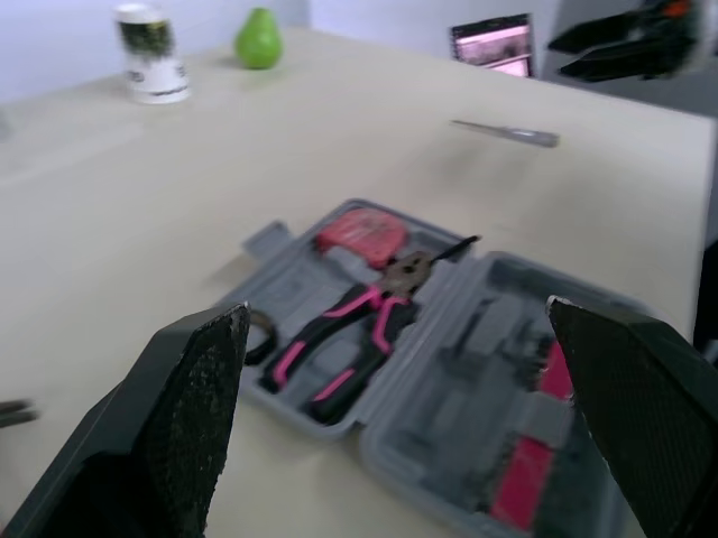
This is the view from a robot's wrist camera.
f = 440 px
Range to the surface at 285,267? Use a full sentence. From the viewpoint of this photo, the surface at 285,267 is 30.9 centimeters away.
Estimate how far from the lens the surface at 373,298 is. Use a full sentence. In camera coordinates, the surface at 373,298 has a depth of 28.4 centimeters.
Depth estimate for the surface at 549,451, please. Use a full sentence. The camera sees the surface at 549,451 at a depth of 21.2 centimeters.
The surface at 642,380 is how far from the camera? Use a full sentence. From where the picture was taken, the surface at 642,380 is about 7.0 centimeters away.
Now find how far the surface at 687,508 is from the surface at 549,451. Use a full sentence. The segment joining the surface at 549,451 and the surface at 687,508 has a length of 16.7 centimeters.
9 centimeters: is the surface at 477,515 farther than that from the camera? Yes.
